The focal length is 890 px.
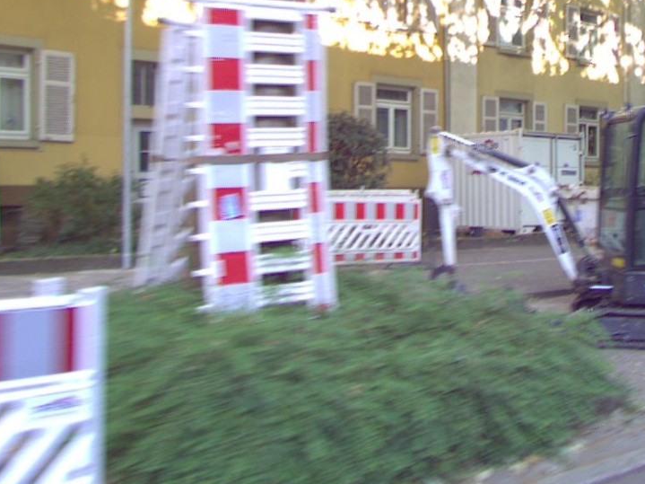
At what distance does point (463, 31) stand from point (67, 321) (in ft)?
58.6

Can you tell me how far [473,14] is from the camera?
884 inches

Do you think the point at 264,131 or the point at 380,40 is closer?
the point at 264,131

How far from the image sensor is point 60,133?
54.9 feet

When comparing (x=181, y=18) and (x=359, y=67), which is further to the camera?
(x=359, y=67)

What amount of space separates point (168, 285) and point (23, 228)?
9514 mm

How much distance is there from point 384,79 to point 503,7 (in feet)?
17.5

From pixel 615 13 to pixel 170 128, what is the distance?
23.3m

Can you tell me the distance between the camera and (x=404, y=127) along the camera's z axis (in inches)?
865

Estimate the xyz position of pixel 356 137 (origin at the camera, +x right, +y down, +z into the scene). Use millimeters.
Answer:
(671, -1932, 17075)

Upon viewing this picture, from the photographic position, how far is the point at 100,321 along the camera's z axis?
5887 millimetres

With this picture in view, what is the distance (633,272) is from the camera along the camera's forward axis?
8244 millimetres

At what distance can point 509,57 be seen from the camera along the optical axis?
78.9 ft

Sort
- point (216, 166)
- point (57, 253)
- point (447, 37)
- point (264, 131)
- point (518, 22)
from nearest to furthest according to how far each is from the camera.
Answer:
point (216, 166)
point (57, 253)
point (264, 131)
point (447, 37)
point (518, 22)

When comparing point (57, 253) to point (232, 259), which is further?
point (57, 253)

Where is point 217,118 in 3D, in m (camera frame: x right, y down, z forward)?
(-0.65, -0.75, 5.71)

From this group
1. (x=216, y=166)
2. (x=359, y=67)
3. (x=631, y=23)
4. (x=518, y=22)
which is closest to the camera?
(x=216, y=166)

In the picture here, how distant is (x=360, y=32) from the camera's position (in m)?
20.5

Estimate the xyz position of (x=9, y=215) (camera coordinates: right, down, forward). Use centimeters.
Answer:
(-552, -48, 1650)

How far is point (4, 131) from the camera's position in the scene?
16420 millimetres

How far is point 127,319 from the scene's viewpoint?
547 cm

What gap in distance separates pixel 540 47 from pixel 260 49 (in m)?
9.51

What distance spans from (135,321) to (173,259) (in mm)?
1153
